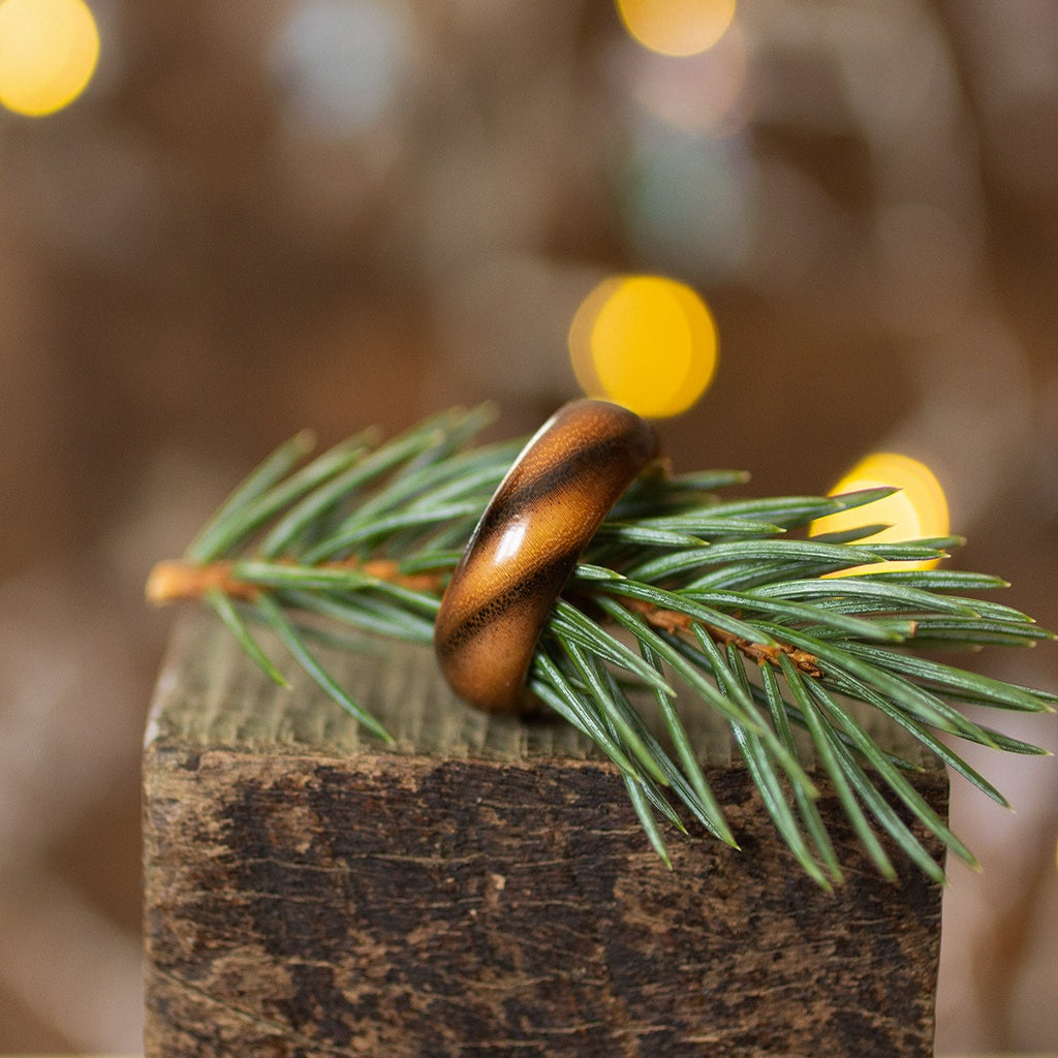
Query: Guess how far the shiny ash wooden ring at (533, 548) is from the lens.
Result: Roughly 10.1 centimeters.
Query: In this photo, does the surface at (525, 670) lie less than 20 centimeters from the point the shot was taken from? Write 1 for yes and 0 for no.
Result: 1
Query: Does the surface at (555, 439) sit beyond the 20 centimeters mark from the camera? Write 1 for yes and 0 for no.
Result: 0
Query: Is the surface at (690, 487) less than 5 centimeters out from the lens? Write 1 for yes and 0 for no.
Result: 0
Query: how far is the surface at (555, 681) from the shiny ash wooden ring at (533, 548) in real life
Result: Roughly 1.0 centimeters.
